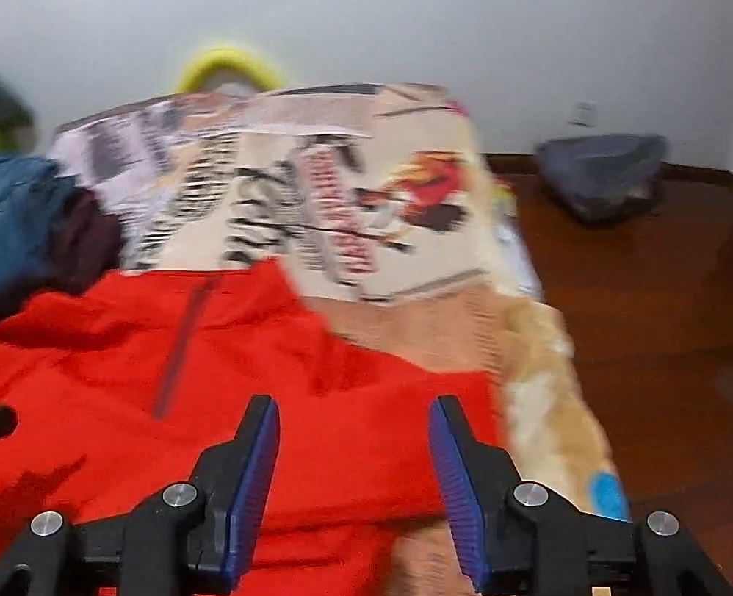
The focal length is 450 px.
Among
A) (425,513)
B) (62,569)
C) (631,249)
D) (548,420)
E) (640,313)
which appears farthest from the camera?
(631,249)

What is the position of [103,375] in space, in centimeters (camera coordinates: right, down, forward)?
(-24.6, 7.3, 37.1)

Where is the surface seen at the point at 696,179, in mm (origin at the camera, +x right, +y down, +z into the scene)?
(1454, -516, 1554)

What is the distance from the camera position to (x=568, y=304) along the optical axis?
3.699ft

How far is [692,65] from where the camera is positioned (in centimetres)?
121.0

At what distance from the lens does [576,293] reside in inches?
45.36

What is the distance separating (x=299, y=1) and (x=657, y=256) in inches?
54.62

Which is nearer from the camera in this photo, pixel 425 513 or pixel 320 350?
pixel 425 513

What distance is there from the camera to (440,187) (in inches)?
24.67

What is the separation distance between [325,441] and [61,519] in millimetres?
229

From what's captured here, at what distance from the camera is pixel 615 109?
1.390 m

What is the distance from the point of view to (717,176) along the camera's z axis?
153.0 centimetres

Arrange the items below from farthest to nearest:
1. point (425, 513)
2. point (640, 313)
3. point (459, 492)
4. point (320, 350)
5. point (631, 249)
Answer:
point (631, 249) → point (640, 313) → point (320, 350) → point (425, 513) → point (459, 492)

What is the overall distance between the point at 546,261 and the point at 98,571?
1319 millimetres

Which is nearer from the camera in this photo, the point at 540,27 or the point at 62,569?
the point at 62,569

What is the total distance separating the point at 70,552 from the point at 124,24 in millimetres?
1650

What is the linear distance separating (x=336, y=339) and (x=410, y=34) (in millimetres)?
1231

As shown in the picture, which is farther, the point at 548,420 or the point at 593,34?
the point at 593,34

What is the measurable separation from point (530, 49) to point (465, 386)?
1.388 meters

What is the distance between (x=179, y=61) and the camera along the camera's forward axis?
4.226ft

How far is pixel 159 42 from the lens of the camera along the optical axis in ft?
4.036

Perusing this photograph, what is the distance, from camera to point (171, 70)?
4.294 feet

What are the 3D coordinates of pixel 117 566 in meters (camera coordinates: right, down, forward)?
(-0.043, 0.047, 0.060)
